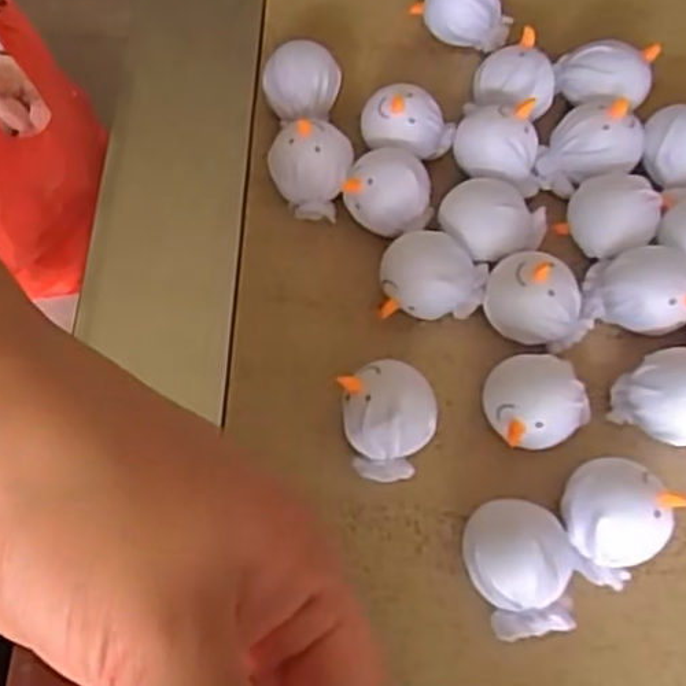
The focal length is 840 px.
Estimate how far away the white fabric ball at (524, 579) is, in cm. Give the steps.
Endpoints: (516, 498), (516, 641)
Real size ≈ 3.6 cm
Size in pixels = 641 − 498 = 143 px
Depth = focal length × real size / size in pixels = 840 × 3.6 / 143 = 21.1 cm
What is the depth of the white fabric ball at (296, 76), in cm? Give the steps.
Endpoints: (297, 39), (297, 119)
Real size ≈ 2.7 cm
Size in pixels = 119 − 39 = 80 px
Depth = focal length × real size / size in pixels = 840 × 2.7 / 80 = 28.4 cm
